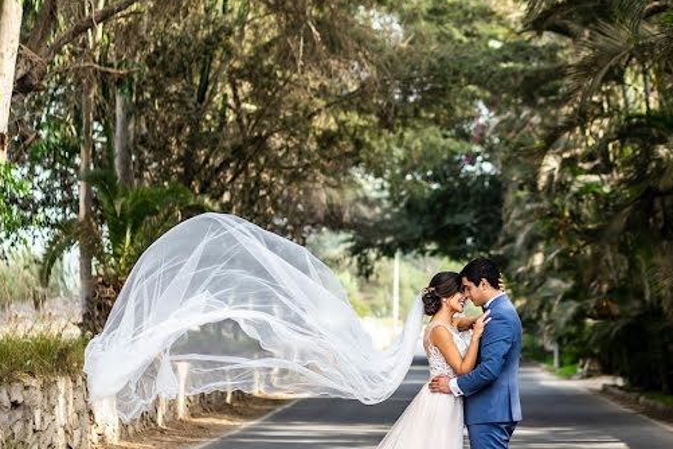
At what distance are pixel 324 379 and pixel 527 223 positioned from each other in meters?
43.4

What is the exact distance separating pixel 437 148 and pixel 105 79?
48.5 ft

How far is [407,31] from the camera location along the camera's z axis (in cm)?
3626

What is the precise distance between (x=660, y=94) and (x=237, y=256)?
20.4 m

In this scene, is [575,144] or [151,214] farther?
[575,144]

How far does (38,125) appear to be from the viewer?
29046 millimetres

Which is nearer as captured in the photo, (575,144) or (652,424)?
(652,424)

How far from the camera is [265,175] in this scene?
41.5 metres

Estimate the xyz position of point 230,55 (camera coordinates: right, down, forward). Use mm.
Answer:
(-2411, -3843, 33912)

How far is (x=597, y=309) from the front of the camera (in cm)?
3897

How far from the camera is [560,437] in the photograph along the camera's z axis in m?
23.0

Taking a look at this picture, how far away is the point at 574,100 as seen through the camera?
22850 millimetres

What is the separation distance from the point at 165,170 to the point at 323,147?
450 centimetres

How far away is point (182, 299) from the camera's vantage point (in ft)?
36.6

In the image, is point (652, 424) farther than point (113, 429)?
Yes

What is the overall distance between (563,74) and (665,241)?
16.0 ft

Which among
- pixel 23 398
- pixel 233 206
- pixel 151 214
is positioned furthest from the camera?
pixel 233 206

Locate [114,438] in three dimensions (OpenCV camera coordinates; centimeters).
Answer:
(-322, 312, 2168)

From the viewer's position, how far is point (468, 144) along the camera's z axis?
50.8 metres

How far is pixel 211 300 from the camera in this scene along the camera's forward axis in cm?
1110

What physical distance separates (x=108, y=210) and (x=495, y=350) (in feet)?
51.3

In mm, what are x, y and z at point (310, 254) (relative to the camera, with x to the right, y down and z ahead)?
(-205, 245, 11980)

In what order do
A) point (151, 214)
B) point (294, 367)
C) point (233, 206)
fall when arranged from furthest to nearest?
point (233, 206) > point (151, 214) > point (294, 367)
